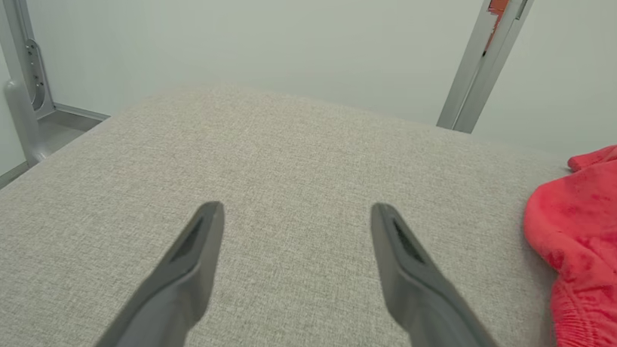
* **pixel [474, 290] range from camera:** 23.7 cm.
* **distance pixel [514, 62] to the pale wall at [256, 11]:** 48.8 cm.
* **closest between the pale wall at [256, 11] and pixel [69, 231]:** Pixel [69, 231].
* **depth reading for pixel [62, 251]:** 22.0 cm.
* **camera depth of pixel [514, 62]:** 69.0 cm.
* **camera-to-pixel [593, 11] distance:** 62.8 cm.
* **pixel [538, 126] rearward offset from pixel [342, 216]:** 45.8 cm.
